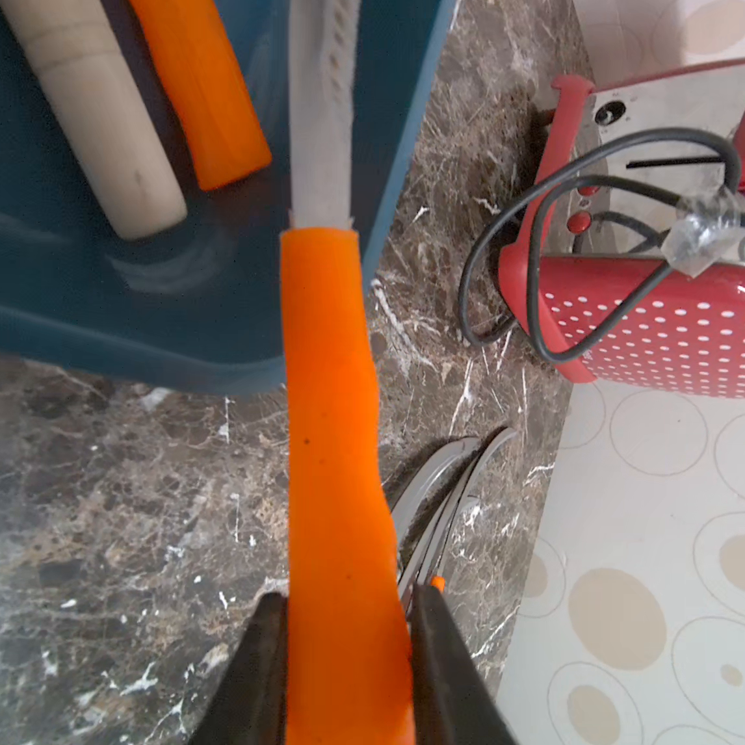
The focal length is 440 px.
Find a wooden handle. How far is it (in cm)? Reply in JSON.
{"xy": [51, 7], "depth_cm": 10.7}
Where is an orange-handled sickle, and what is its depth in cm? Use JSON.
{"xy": [350, 682], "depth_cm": 7.2}
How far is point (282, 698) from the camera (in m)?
0.075
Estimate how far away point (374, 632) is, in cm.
7.5
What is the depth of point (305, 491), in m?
0.082
